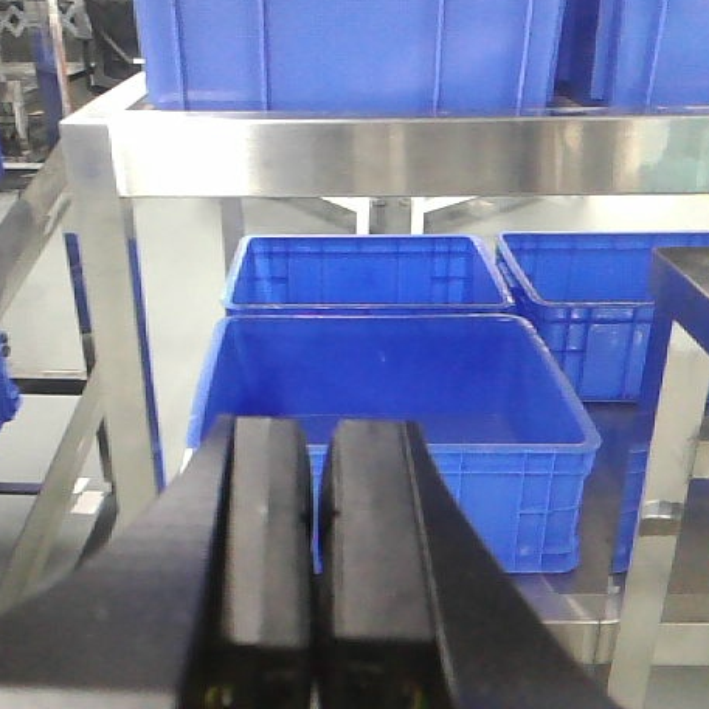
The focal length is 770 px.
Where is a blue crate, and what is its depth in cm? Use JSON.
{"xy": [281, 275], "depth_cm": 138.9}
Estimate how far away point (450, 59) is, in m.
0.59
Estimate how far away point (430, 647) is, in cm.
7.0
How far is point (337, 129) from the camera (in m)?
0.57
